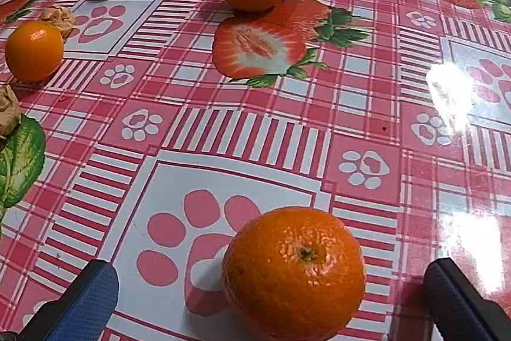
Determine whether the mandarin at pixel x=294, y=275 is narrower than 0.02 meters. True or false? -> False.
